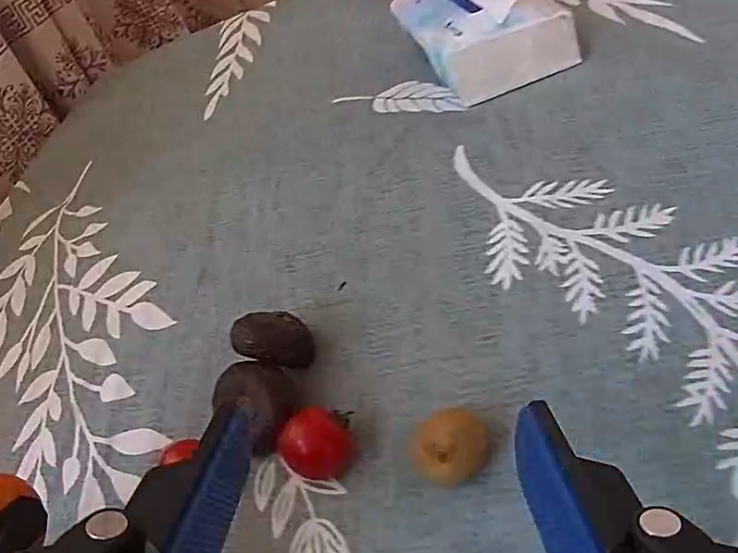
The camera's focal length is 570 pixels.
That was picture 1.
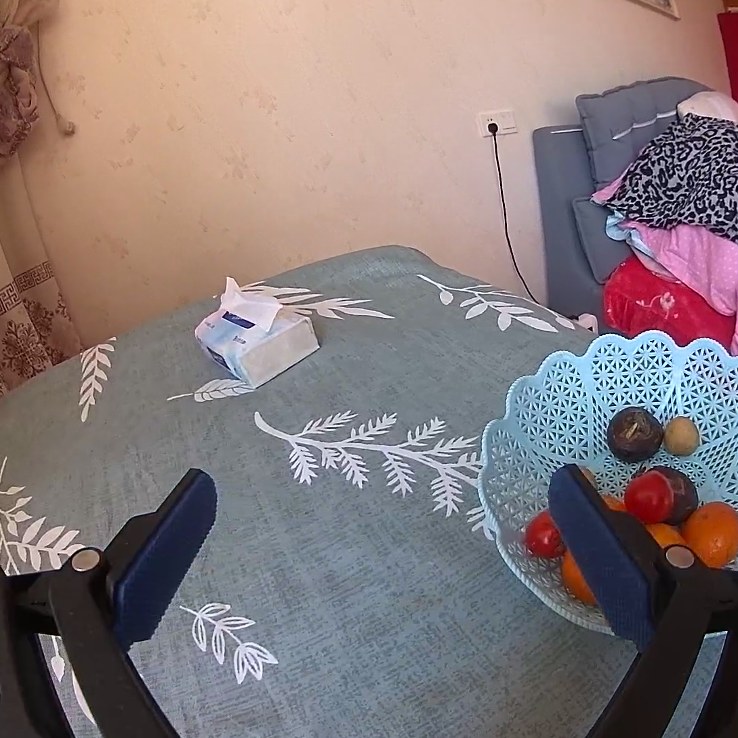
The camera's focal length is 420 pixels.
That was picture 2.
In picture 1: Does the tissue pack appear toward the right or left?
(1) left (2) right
2
